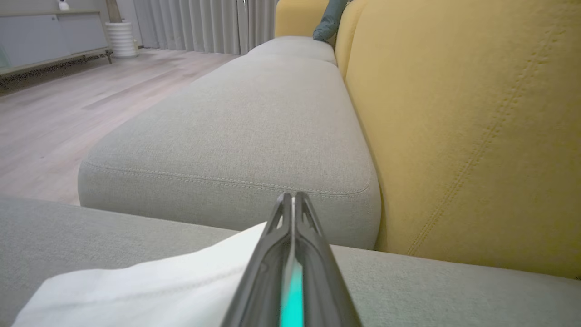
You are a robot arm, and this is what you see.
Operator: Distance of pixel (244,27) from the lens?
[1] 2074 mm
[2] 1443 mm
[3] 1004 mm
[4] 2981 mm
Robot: 4
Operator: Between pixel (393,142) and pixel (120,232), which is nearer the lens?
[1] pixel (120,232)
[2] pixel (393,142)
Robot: 1
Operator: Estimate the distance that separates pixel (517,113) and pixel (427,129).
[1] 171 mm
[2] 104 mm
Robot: 2
